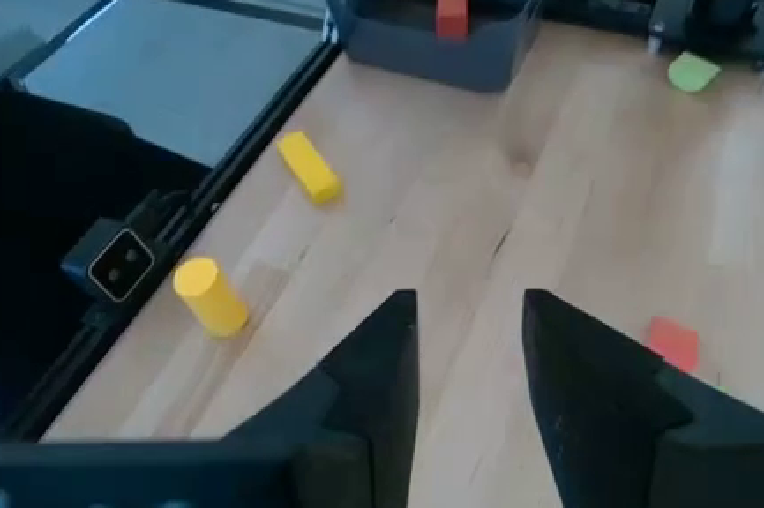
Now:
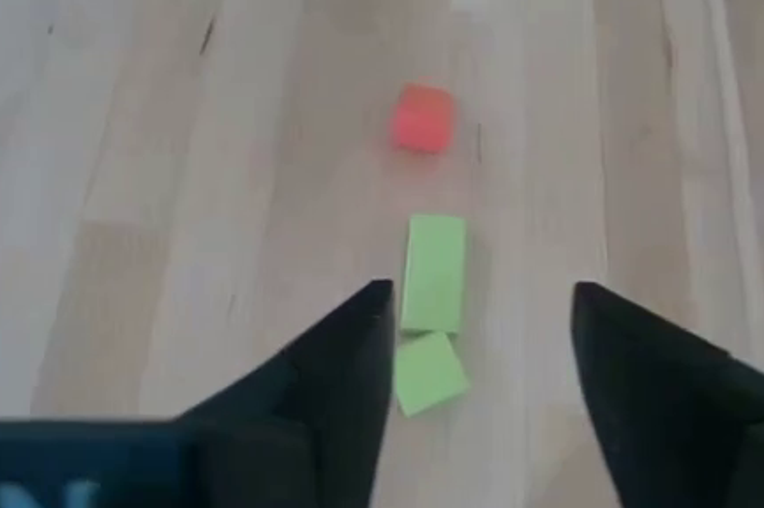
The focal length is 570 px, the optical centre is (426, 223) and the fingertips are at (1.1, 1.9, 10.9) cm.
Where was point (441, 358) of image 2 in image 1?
out of view
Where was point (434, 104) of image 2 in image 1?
[681, 340]
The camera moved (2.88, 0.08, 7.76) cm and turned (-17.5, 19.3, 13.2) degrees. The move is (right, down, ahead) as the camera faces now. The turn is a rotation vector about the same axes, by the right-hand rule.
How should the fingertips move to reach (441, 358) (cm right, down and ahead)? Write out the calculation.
In image 1: out of view, so can't triangulate
Depth: about 27.3 cm
Right of the camera = (x - centre x) * depth / focal length = (441 - 426) * 27.3 / 570 = 0.7 cm
Down from the camera = (y - centre y) * depth / focal length = (358 - 223) * 27.3 / 570 = 6.5 cm
From the fingertips = (right, down, depth) - fingertips = (0.7, 6.5, 27.3) - (1.1, 1.9, 10.9) = (-0.4, 4.6, 16.4) cm
Would closing now pinch that exact spot? no
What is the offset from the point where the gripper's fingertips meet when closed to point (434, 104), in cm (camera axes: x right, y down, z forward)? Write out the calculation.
In image 1: (681, 340)
Lens distortion: small
Corrected for the turn = (681, 340) rotated by (17.5, -19.3, -13.2) degrees = (472, 127)
Disparity in x = 472 - 434 = 38 px
Pixels from centre = 472 - 426 = 46 px
Depth = (focal length * move right - pixels from centre * move ahead) / disparity = (570 * 2.88 - 46 * 7.76) / 38 = (1641.6 - 356.96) / 38 = 1284.64 / 38 = 33.8 cm
Right of the camera = (x - centre x) * depth / focal length = (434 - 426) * 33.8 / 570 = 0.5 cm
Down from the camera = (y - centre y) * depth / focal length = (104 - 223) * 33.8 / 570 = -7.1 cm
From the fingertips = (right, down, depth) - fingertips = (0.5, -7.1, 33.8) - (1.1, 1.9, 10.9) = (-0.6, -9.0, 22.9) cm
Would closing now pinch that exact spot? no
